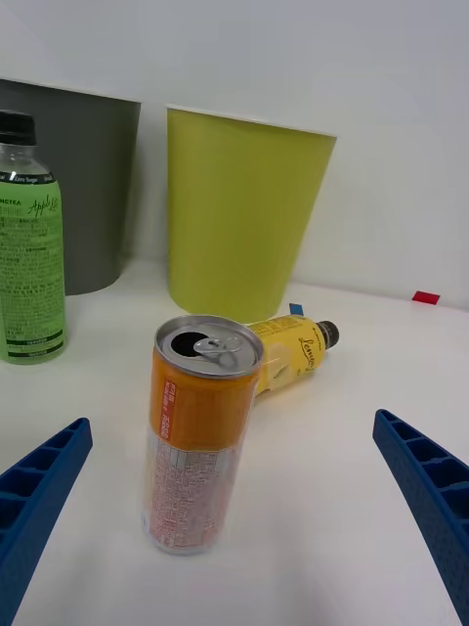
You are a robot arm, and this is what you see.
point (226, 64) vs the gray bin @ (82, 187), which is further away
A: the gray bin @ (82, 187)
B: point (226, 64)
B
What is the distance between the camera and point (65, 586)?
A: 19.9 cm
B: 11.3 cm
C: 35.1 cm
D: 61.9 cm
A
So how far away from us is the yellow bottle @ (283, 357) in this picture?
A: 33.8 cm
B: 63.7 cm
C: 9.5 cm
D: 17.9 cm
A
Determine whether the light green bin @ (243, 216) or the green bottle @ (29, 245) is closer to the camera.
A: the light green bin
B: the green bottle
B
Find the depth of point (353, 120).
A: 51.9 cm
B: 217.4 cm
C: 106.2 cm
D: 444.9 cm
A
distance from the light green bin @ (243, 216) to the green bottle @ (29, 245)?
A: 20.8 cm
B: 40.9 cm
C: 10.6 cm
A
